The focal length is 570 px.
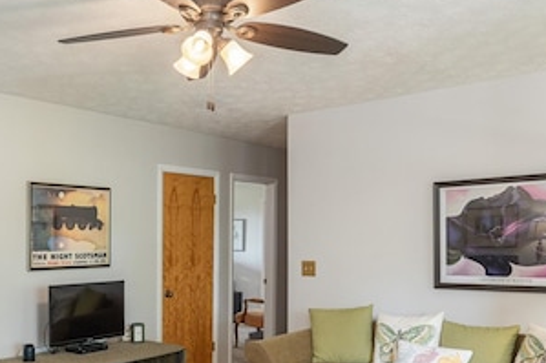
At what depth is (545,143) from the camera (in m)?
4.09

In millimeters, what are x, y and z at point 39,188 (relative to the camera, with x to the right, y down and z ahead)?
(-1742, 46, 4072)

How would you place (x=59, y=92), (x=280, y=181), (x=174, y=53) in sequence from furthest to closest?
1. (x=280, y=181)
2. (x=59, y=92)
3. (x=174, y=53)

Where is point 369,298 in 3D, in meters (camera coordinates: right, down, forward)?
(0.71, 0.91, 4.54)

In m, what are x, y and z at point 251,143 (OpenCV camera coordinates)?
(-0.27, -0.40, 6.31)

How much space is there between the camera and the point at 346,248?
4677 mm

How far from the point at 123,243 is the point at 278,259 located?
2335 mm

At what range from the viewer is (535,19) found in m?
3.09

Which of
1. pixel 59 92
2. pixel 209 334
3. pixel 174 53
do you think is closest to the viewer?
pixel 174 53

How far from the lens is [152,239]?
5038 mm

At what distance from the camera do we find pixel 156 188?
16.8 ft

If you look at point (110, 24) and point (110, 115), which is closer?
point (110, 24)

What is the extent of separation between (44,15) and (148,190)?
2.61 metres

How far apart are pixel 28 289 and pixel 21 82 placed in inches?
58.9

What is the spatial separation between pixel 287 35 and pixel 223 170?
3706mm

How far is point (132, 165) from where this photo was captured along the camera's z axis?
16.1 ft

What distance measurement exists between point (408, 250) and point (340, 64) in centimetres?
157

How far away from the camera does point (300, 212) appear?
16.1 feet

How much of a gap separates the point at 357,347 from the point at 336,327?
0.65 feet

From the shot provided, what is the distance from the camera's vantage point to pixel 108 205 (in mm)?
4629

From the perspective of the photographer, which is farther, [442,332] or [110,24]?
[442,332]

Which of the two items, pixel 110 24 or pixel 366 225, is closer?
pixel 110 24

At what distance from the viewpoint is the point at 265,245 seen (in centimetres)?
646
